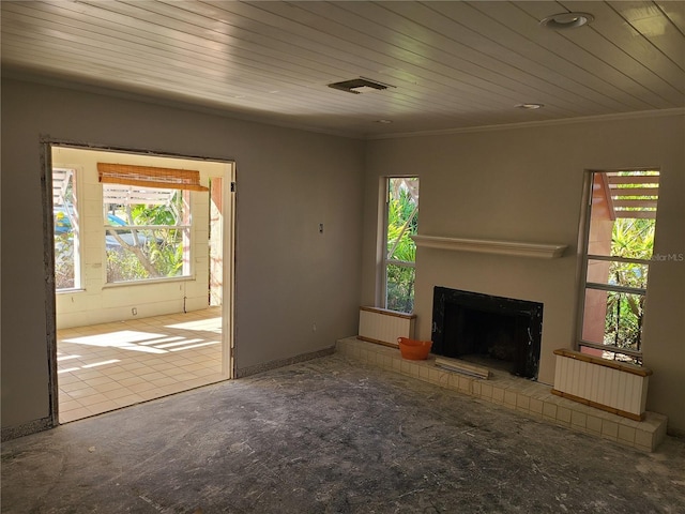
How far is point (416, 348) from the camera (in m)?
4.973
